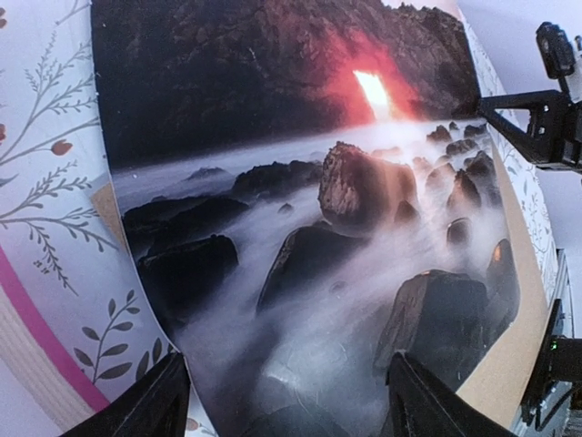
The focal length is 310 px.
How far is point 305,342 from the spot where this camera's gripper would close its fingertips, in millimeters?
31

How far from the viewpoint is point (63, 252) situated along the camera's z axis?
88 mm

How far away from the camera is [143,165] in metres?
0.105

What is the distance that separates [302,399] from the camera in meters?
0.119

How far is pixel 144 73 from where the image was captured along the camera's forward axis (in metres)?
0.110

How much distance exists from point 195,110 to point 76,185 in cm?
5.5

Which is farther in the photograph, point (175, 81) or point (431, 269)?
point (431, 269)

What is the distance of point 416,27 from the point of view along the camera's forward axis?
22.4 centimetres

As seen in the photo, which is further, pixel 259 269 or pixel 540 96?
pixel 540 96

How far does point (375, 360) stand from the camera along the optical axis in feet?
0.465

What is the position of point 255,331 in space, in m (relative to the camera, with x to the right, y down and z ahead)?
(-0.013, 0.046, 0.114)

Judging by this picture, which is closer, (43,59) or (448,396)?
(448,396)

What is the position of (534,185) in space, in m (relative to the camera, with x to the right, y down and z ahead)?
(0.342, -0.040, 0.336)

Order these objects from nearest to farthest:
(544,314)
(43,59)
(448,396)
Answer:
(448,396) → (43,59) → (544,314)

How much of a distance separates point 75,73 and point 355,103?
0.139 m

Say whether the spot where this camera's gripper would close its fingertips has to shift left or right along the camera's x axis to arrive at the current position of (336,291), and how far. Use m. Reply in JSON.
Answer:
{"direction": "right", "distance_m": 0.021}

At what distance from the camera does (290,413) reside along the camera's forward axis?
0.377 ft

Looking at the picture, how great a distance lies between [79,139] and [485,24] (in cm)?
49.4

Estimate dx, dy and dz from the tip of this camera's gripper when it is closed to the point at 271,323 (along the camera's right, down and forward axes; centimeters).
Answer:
(-0.7, -0.8, 2.4)

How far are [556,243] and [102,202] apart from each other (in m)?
0.618

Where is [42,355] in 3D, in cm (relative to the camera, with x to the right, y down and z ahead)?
(-8.6, 4.9, 7.7)

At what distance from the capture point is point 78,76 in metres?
0.097

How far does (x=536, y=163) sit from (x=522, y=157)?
0.409 ft

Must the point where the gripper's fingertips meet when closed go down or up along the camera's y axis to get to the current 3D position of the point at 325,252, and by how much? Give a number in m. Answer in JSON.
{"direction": "up", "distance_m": 0.035}

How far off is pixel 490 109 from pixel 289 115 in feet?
0.682

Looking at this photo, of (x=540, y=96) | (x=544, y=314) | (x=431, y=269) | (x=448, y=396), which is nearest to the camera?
(x=448, y=396)

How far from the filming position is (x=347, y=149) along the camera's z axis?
15.2 cm
